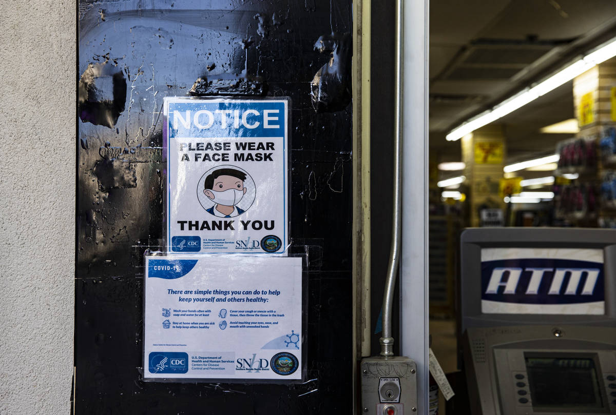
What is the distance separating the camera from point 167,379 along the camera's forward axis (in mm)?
1247

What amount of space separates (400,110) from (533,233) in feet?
2.28

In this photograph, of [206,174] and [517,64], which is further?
[517,64]

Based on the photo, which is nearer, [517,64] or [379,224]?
[379,224]

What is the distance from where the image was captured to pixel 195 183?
49.5 inches

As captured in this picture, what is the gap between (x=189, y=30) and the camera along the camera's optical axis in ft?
4.15

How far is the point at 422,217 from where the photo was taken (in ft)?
4.34

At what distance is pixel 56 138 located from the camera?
134 cm

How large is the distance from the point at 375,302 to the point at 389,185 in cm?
30

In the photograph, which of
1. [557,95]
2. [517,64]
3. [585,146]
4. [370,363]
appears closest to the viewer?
[370,363]

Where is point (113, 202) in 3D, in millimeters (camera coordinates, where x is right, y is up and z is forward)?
(-477, 11, 1267)

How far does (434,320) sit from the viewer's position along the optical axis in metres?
7.79

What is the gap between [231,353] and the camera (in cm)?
125

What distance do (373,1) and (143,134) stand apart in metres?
0.67

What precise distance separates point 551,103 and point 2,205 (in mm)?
9528

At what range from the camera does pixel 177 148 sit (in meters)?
1.26

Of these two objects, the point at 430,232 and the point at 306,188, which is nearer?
the point at 306,188

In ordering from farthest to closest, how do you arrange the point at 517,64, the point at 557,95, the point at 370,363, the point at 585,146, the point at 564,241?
the point at 557,95
the point at 517,64
the point at 585,146
the point at 564,241
the point at 370,363

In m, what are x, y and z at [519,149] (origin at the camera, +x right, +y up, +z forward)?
(5.94, 1.64, 14.47)

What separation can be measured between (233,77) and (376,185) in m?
0.45

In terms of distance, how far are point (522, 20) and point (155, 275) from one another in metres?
5.50

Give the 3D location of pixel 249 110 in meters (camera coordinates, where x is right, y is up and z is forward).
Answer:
(-0.14, 0.24, 1.26)

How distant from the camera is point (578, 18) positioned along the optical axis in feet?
18.0
